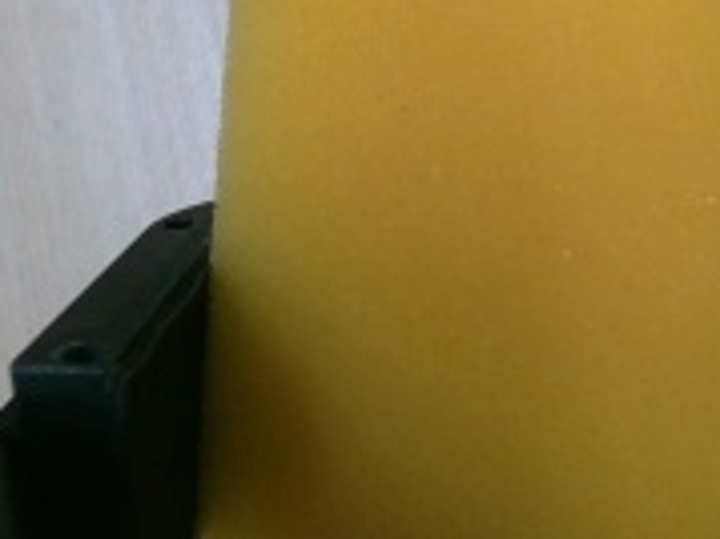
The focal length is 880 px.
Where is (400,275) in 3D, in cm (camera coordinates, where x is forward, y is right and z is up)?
(6.8, 0.3, 0.0)

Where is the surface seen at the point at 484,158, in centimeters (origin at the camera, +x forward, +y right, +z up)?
(6.6, 1.0, 0.9)

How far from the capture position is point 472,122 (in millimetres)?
66

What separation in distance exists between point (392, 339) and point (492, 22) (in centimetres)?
2.6

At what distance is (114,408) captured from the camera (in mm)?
65

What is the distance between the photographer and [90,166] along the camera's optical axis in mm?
191

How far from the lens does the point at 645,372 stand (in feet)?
0.213

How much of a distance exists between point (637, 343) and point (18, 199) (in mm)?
161

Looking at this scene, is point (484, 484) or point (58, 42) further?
point (58, 42)

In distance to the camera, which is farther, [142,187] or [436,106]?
[142,187]

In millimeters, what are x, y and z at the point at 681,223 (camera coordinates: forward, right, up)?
(64, 25, 3)

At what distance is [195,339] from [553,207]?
3.1cm

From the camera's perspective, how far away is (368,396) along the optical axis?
6.8 centimetres

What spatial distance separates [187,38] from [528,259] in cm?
13.6

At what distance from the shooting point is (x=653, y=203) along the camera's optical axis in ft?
0.212

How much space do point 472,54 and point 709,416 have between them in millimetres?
33

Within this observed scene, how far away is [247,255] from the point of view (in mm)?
71

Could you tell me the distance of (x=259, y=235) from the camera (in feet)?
0.232

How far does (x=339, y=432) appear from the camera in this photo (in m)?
0.069

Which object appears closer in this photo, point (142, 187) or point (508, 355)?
point (508, 355)

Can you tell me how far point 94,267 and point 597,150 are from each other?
14.7 cm
